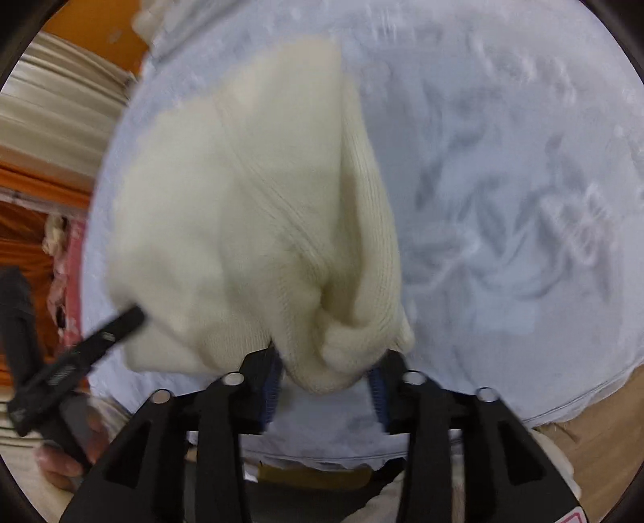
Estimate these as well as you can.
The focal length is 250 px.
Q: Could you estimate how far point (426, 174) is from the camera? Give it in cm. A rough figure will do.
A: 15 cm.
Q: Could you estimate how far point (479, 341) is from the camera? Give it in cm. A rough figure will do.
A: 12 cm.
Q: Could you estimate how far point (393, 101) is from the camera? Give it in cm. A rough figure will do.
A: 17 cm.
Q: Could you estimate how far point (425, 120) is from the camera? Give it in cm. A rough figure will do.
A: 15 cm.
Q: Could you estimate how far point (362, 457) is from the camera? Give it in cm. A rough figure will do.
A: 14 cm.
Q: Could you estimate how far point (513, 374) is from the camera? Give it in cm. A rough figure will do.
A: 11 cm.
